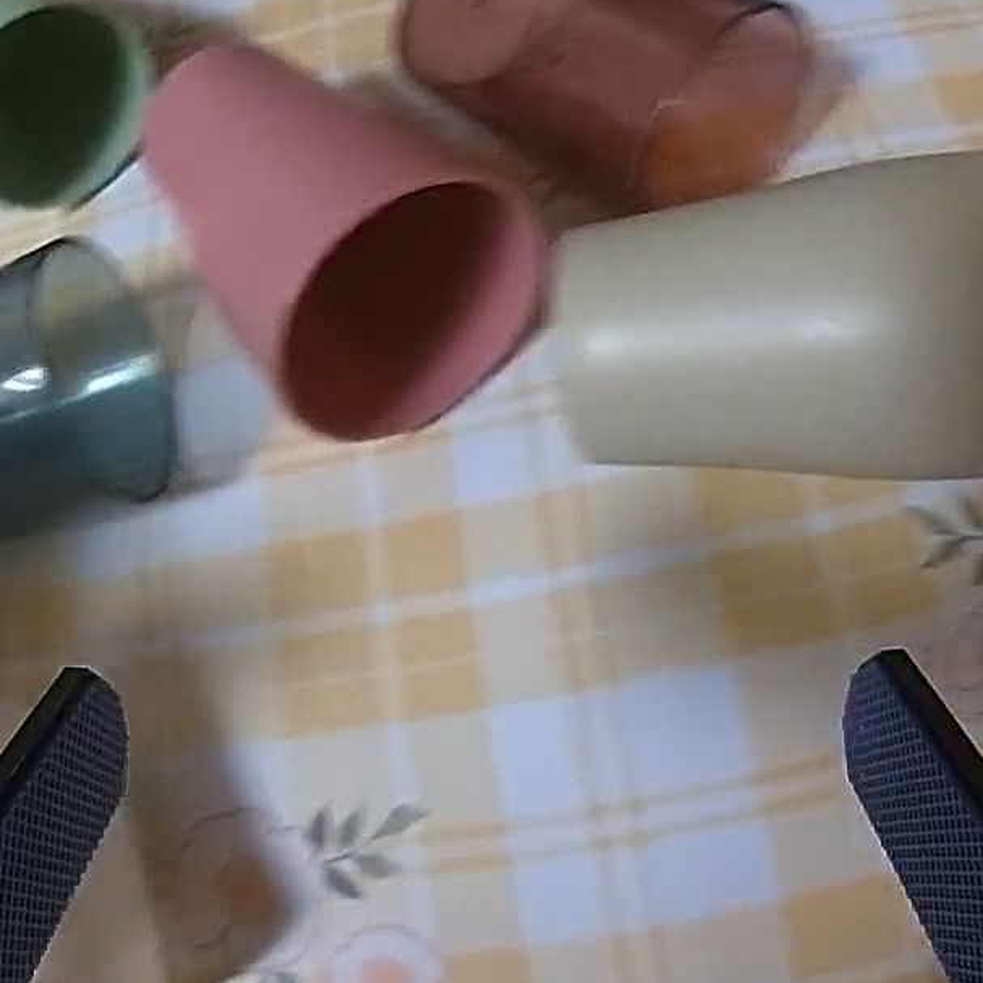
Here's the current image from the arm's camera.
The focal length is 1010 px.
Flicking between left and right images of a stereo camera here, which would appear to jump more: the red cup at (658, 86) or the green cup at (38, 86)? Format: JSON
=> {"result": "the red cup"}
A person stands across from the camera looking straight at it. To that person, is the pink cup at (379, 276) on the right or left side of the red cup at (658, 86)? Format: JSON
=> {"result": "right"}
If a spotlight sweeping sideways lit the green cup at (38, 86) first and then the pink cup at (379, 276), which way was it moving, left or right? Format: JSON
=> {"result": "right"}
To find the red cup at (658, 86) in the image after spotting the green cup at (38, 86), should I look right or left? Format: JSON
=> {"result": "right"}
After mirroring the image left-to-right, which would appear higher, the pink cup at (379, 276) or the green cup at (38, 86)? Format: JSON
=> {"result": "the green cup"}
